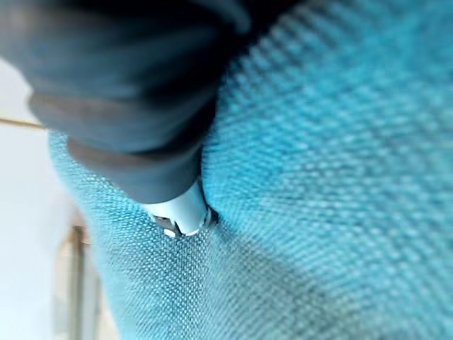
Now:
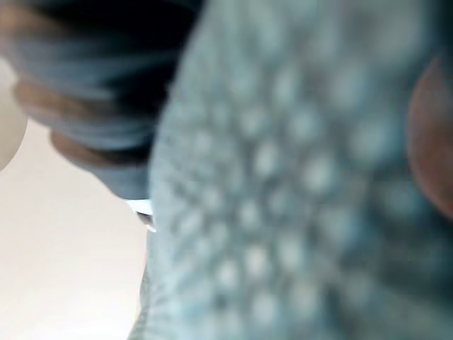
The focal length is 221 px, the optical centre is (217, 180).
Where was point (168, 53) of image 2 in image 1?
moved
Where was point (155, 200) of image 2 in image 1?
moved
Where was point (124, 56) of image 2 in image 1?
moved
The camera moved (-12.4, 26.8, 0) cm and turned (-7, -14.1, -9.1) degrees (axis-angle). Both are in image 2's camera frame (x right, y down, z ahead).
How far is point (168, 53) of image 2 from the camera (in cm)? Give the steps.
In image 1: it moved, so can't triangulate
Depth by eye: about 4.7 cm
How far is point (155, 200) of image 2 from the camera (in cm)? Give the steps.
In image 1: it moved, so can't triangulate
Depth by eye: about 6.1 cm
